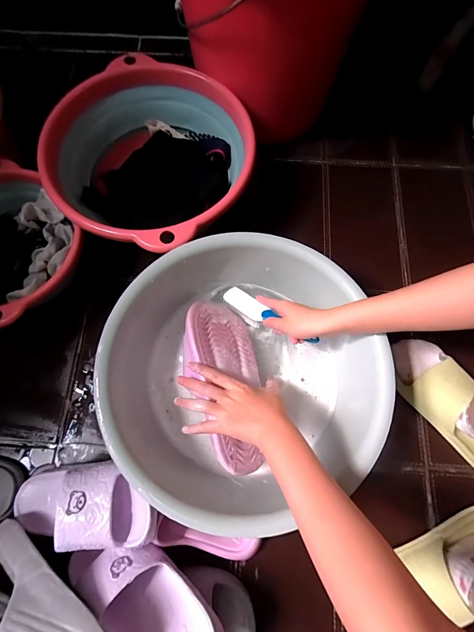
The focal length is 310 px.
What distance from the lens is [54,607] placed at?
348mm

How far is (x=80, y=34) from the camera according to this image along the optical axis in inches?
31.09

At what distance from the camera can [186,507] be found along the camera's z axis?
1.201ft

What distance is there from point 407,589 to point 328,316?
28.1 cm

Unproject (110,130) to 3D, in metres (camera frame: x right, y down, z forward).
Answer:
(-0.264, -0.390, 0.648)

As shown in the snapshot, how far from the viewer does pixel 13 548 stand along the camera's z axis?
40.5cm

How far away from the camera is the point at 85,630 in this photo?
333 mm

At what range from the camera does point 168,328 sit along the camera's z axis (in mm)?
544

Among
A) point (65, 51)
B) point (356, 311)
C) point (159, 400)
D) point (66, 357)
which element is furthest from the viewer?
point (65, 51)

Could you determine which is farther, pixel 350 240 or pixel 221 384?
pixel 350 240

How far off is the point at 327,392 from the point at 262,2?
0.566 meters

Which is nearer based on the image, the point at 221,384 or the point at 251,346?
the point at 221,384

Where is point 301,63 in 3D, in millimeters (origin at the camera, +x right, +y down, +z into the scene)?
(109, -428, 524)

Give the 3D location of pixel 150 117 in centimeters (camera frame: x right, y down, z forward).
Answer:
(-17.7, -40.8, 63.4)

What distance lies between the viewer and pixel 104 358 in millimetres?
410

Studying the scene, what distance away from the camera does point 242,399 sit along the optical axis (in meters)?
0.413

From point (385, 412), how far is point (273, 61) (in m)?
0.581

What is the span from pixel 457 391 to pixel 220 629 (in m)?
0.457

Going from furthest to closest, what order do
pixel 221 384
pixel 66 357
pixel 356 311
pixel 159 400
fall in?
pixel 66 357 → pixel 159 400 → pixel 221 384 → pixel 356 311

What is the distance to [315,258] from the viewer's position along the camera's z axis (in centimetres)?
46.1

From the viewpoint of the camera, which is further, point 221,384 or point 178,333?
point 178,333

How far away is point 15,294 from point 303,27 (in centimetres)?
61.0

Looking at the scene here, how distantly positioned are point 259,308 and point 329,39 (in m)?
0.428
